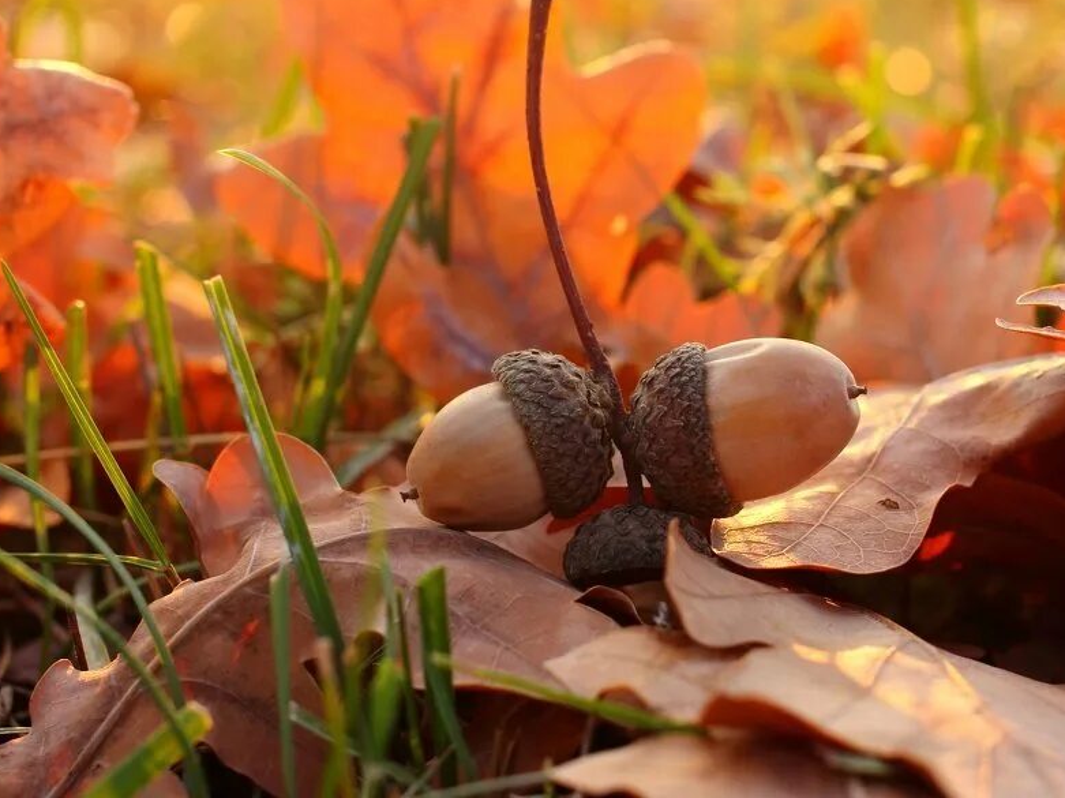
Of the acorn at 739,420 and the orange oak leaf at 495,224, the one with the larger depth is the orange oak leaf.
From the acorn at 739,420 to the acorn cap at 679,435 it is 7 mm.
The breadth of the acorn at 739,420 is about 18 mm.
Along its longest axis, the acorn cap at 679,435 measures 19 mm.
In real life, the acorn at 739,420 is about 27 mm long.
